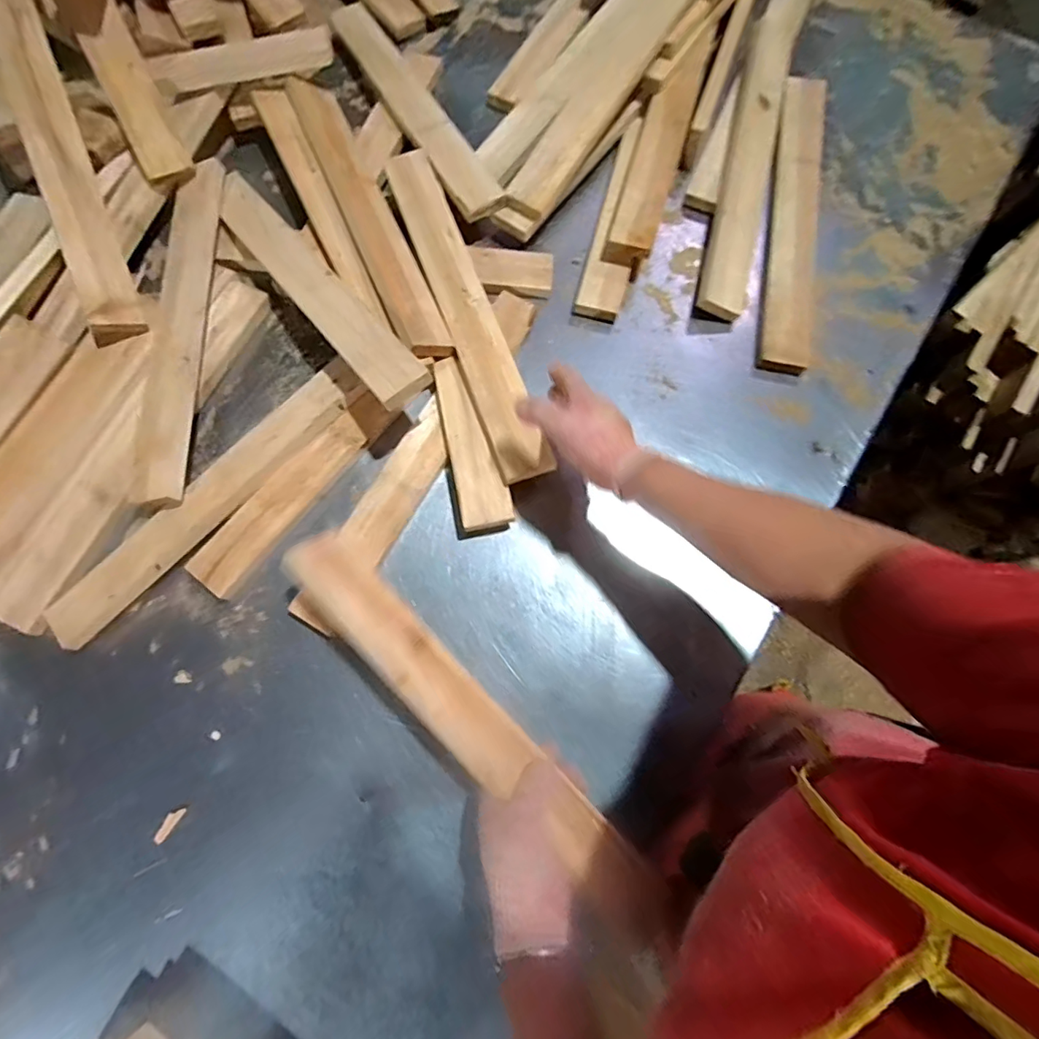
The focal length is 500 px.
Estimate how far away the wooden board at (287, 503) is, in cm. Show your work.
Edges: (358, 422), (201, 586)
Actual size: about 27.0 cm
Size in pixels = sqrt((358 - 201)^2 + (586 - 422)^2) = 227 px
Depth = focal length * actual size / size in pixels = 500 * 27.0 / 227 = 59.5 cm
